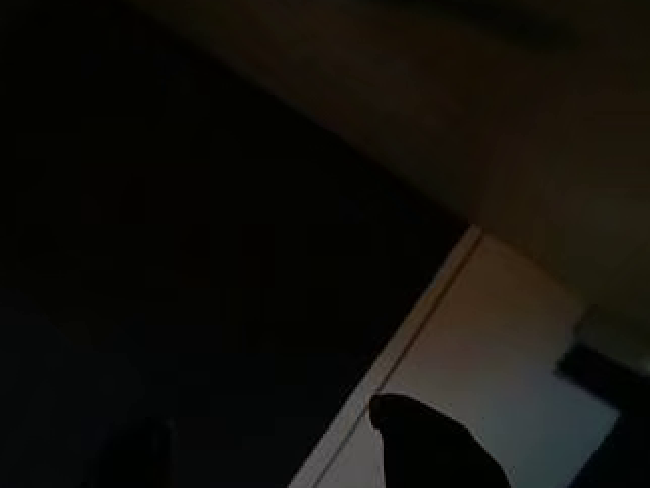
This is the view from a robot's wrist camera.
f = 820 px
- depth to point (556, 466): 83.8 cm
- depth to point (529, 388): 79.9 cm
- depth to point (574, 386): 81.3 cm
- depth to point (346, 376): 72.9 cm
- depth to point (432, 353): 75.4 cm
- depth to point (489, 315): 76.0 cm
